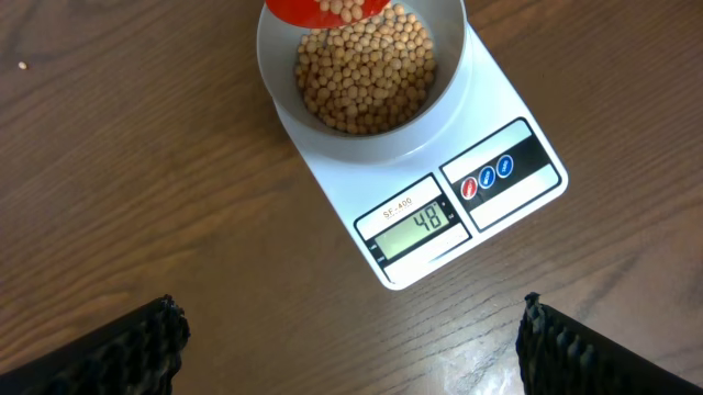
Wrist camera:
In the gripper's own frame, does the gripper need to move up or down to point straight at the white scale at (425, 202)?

down

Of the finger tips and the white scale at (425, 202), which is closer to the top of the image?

the white scale at (425, 202)

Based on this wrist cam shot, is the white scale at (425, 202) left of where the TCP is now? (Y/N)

N

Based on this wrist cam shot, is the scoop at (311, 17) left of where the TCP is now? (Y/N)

Y

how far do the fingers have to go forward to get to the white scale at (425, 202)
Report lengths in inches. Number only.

6.2

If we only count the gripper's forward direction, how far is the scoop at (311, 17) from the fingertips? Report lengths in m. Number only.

0.131

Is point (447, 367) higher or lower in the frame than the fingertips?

lower

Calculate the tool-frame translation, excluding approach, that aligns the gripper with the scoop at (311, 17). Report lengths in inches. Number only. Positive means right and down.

-0.8, -3.0

